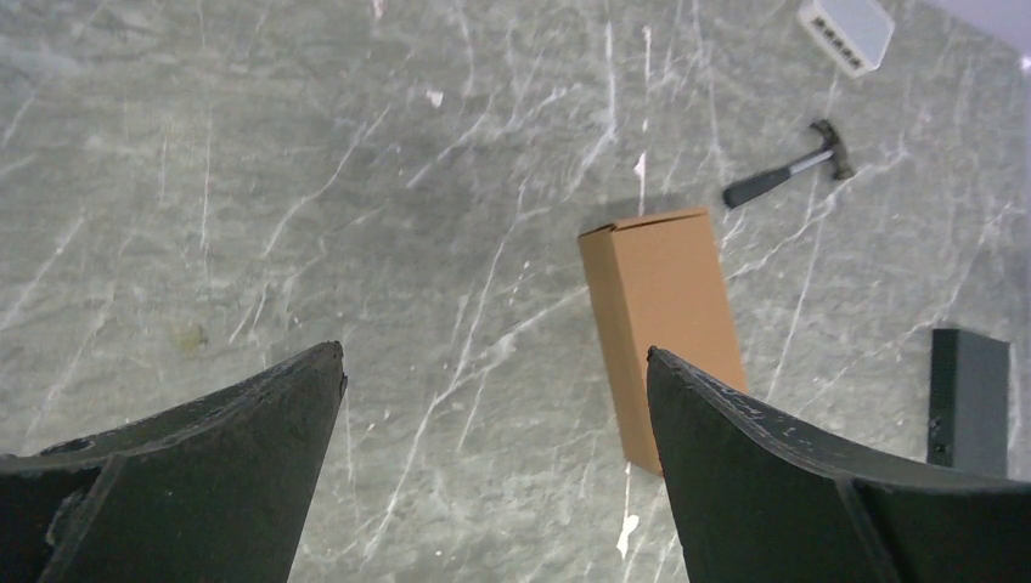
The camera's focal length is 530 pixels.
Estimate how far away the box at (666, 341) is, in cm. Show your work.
True span ~ 10.1 cm
Opposite edges: (603, 355), (733, 327)
Apparent span = sqrt((733 - 603)**2 + (355 - 327)**2) = 133 px
Distance from the camera = focal length * true span / apparent span = 530 * 10.1 / 133 = 40.2 cm
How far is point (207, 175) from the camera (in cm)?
31.6
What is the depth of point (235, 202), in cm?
32.1
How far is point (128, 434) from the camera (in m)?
0.083
